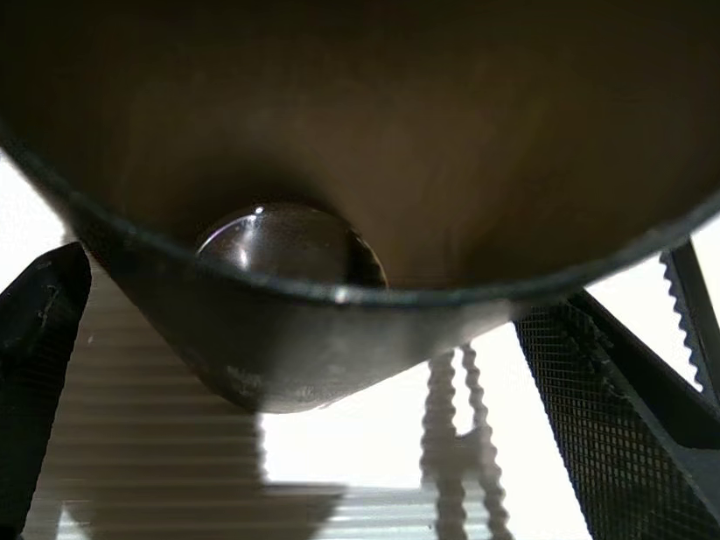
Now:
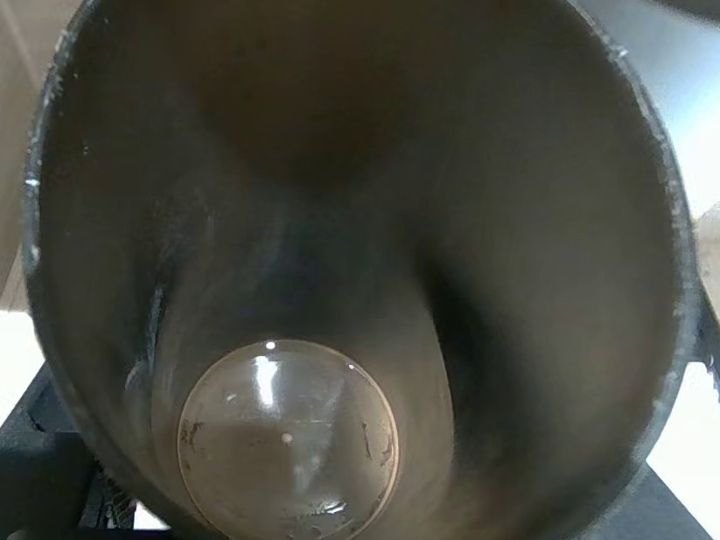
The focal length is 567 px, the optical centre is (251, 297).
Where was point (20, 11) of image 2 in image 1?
out of view
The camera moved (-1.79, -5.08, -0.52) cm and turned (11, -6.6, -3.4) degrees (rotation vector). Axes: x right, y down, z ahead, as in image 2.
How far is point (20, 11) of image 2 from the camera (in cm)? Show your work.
In image 1: out of view, so can't triangulate
Depth by eye ≈ 23.2 cm
